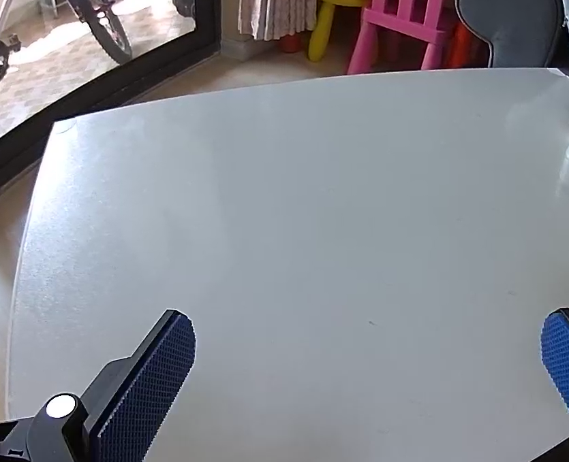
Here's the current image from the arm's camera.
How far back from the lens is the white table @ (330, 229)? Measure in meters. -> From the lens, the white table @ (330, 229) is about 0.393 meters away.
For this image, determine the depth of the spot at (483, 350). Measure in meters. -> From the look of it, the spot at (483, 350) is 0.303 meters from the camera.
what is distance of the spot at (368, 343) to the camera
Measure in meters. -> From where the picture was taken, the spot at (368, 343) is about 0.316 meters away.
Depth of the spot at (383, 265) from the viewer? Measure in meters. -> The camera is separated from the spot at (383, 265) by 0.364 meters.
